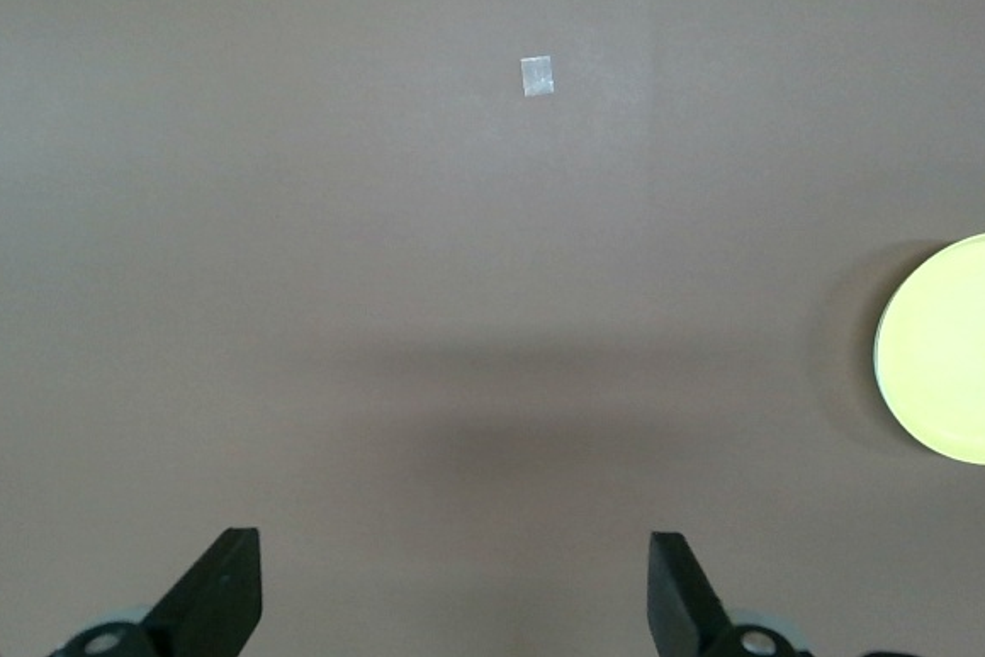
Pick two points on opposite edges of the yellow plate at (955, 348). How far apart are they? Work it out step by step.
Actual size ≈ 17.8 cm
Opposite edges: (955, 243), (955, 457)
Size in the image = 457 - 243 = 214 px
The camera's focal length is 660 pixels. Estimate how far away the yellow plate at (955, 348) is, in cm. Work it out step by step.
Depth = focal length · actual size / size in the image = 660 · 17.8 / 214 = 54.9 cm
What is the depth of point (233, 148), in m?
0.562
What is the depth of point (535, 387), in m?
0.569
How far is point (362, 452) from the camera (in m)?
0.591
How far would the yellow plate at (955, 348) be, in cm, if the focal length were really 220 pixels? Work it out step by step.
Depth = focal length · actual size / size in the image = 220 · 17.8 / 214 = 18.3 cm
